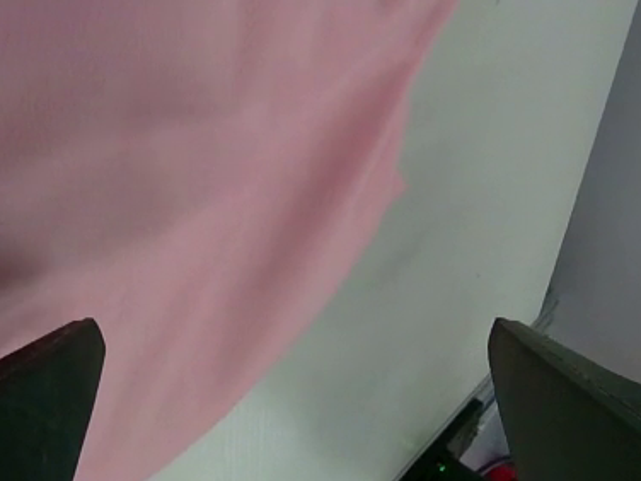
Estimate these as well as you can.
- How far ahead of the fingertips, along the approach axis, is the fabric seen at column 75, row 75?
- 4.6 centimetres
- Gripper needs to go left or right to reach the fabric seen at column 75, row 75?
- Left
